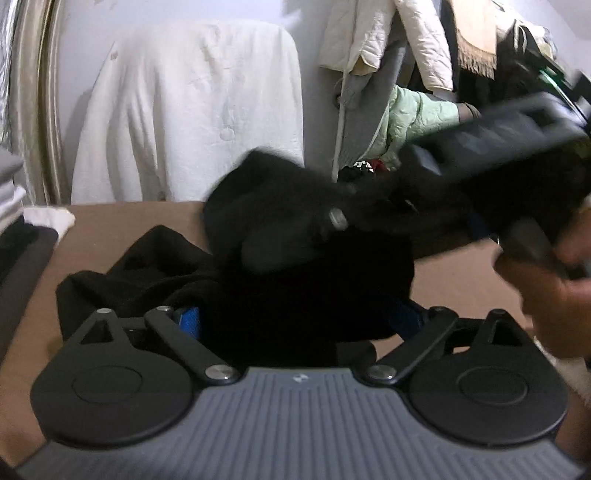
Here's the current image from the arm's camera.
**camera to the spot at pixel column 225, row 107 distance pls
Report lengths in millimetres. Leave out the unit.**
749

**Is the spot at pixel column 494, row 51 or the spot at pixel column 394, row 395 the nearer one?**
spot at pixel column 394, row 395

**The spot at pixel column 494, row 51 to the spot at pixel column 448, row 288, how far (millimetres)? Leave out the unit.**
1234

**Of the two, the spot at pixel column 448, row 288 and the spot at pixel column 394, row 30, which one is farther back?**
spot at pixel column 394, row 30

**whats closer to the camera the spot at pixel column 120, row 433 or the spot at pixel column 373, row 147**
spot at pixel column 120, row 433

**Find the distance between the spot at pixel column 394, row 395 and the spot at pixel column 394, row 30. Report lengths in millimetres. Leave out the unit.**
991

